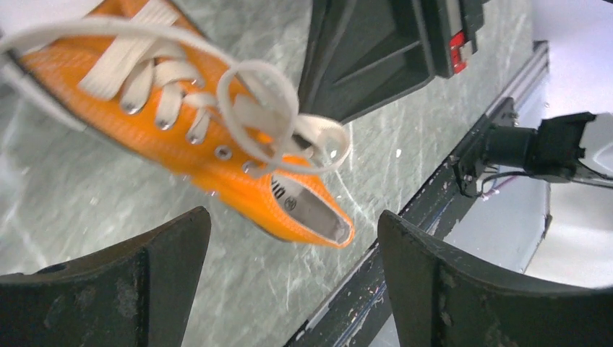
How far should you strafe to line up with the shoe at column 118, row 66?
Left by 3.0 inches
Approach-axis distance from fingertips to the shoe at column 118, row 66, please.
1.6 inches
